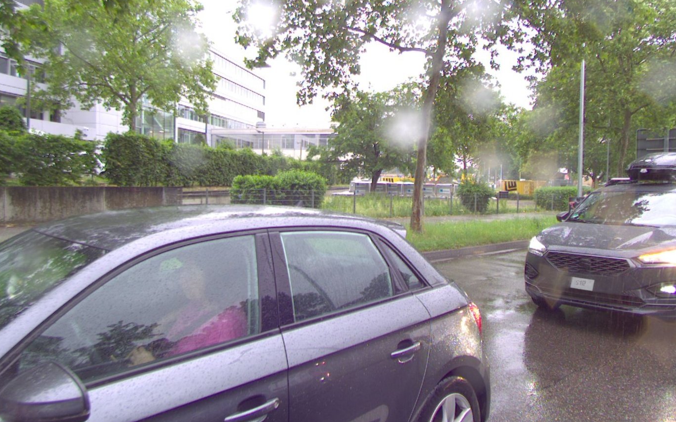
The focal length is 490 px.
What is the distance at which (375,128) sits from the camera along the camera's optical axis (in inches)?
1429

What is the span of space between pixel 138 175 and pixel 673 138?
95.7ft

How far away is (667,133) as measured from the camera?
86.6ft

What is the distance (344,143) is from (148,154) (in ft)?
53.2

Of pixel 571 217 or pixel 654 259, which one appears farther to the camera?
pixel 571 217

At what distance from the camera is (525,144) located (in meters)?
28.3

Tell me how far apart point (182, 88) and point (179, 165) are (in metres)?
14.2

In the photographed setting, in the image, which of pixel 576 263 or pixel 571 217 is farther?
pixel 571 217

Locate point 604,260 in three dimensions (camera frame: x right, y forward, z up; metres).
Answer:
(2.96, 5.54, -0.52)

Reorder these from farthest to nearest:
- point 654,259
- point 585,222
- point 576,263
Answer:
point 585,222 → point 576,263 → point 654,259

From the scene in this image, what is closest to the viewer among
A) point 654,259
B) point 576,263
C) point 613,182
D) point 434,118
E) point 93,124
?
point 654,259

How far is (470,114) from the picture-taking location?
1784 centimetres

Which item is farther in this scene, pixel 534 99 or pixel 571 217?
pixel 534 99

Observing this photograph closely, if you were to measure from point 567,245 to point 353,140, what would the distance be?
27513 millimetres

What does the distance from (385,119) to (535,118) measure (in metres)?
10.4

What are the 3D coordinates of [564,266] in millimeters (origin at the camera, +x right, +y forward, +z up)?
(2578, 5679, -608)

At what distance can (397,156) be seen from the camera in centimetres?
3507

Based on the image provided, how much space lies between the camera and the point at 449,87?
15.3 m

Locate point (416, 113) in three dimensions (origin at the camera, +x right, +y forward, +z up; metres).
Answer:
(2.79, 17.40, 3.36)

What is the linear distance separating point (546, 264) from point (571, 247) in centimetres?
36

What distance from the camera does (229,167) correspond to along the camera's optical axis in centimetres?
2565

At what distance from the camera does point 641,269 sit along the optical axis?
5.07 meters

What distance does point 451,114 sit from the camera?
51.6 ft
